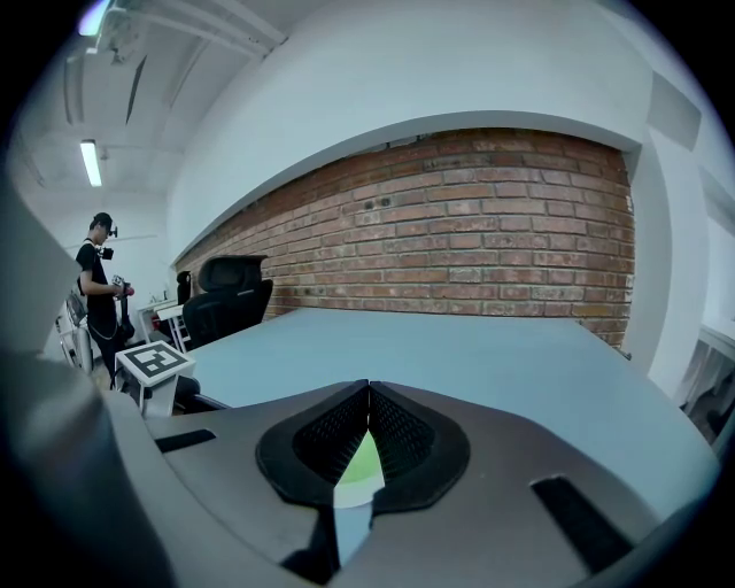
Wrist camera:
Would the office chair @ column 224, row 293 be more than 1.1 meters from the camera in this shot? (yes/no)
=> no
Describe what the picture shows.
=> A gripper with black fingers is in front of a pale blue tabletop by a brick wall, with a dark office chair and a person in dark clothes to the left.
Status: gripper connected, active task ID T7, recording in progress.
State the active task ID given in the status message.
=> The active task ID is T7.
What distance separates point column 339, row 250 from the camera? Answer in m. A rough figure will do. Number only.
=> 0.73
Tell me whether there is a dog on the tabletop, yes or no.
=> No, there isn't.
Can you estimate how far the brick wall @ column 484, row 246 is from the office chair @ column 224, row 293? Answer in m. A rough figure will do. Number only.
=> 0.98
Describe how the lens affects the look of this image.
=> The wide fisheye lens bends straight lines and leaves dark, rounded corners.
